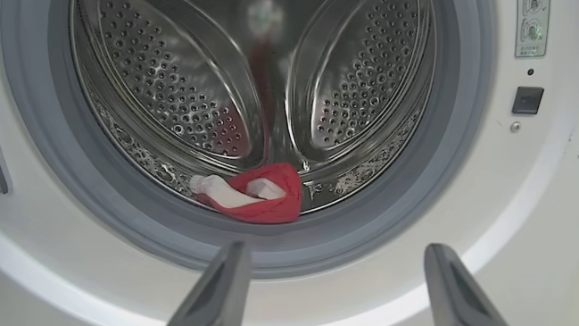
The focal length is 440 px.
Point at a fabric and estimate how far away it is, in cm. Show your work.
Position in the image: (256, 197)
Endpoints: (211, 205), (300, 190)
Span in pixels = √((300 − 211)² + (205 − 190)²) = 90 px
True span ≈ 8.2 cm
Depth = focal length × true span ÷ span in pixels = 440 × 8.2 ÷ 90 = 40.1 cm
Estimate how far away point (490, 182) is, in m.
0.36
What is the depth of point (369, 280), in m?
0.39
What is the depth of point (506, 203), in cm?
36.8
